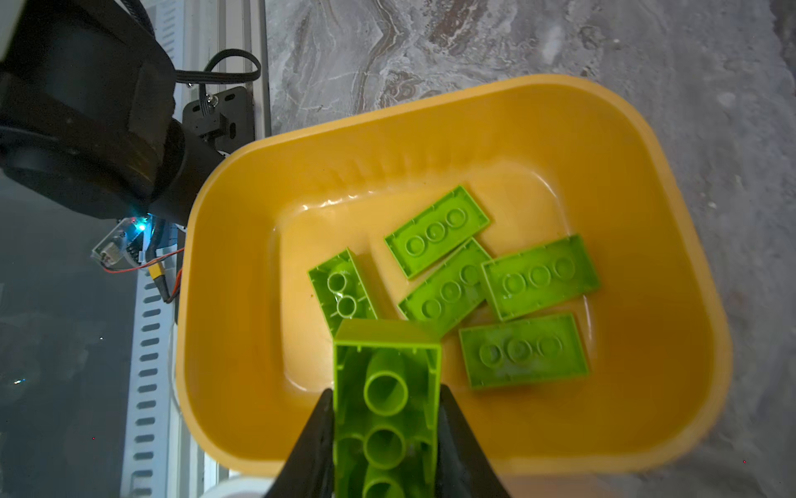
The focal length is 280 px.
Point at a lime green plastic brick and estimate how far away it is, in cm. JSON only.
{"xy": [454, 218], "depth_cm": 18.9}
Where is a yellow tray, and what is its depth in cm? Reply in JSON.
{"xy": [548, 147], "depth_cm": 17.1}
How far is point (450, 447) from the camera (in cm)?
7.1
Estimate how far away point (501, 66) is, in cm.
22.0
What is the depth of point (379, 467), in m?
0.08
